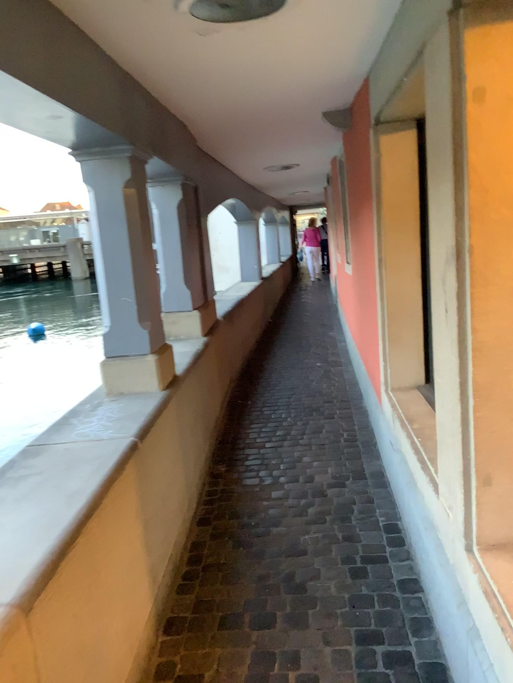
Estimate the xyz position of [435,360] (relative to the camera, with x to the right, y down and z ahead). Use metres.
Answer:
(0.51, 0.07, 1.62)

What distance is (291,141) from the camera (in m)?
4.49

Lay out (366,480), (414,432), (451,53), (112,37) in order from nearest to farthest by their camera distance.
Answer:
(451,53)
(112,37)
(414,432)
(366,480)

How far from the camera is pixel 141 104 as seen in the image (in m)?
2.56

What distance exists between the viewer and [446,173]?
4.68ft

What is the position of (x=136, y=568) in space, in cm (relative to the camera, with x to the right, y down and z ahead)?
(-39, 77, 188)

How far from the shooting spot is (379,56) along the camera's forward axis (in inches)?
96.1

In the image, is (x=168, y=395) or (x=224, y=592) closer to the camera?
(x=224, y=592)

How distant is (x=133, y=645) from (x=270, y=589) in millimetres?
639

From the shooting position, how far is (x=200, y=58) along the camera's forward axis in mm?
2352

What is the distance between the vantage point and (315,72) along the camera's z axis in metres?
2.69

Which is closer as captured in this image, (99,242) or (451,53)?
(451,53)

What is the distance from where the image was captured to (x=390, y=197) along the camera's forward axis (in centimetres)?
293

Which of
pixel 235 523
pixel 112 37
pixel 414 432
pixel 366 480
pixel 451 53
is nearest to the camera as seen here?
pixel 451 53

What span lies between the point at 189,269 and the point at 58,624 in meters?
2.97

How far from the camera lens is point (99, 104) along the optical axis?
199cm

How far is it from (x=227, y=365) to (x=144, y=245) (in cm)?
211

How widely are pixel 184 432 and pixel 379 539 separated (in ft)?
3.43

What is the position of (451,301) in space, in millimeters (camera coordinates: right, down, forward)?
(508, -84, 1478)

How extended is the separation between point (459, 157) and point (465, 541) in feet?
3.28

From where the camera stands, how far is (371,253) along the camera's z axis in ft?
10.1

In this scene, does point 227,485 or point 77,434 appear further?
point 227,485

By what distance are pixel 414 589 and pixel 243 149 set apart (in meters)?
3.67
